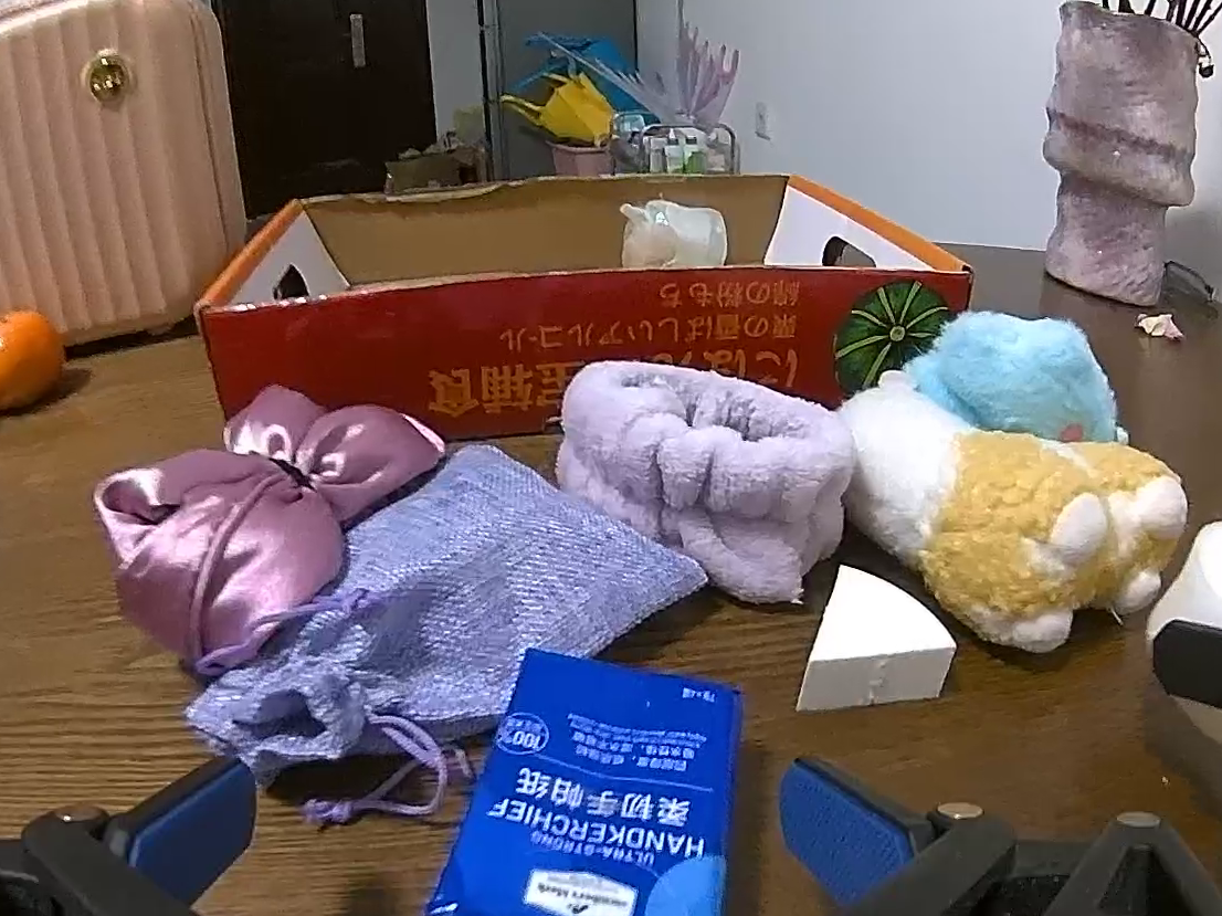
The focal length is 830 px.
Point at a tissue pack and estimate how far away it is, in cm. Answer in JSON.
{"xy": [589, 855], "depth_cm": 15.1}
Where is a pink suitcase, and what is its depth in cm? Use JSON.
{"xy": [49, 162], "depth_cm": 40.7}
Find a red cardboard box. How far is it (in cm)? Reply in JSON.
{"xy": [448, 307], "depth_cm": 30.7}
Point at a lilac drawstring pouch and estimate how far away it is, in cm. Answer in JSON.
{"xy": [484, 566], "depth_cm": 21.6}
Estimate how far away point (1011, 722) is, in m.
0.202
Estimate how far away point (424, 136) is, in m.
4.319
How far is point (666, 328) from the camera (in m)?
0.320
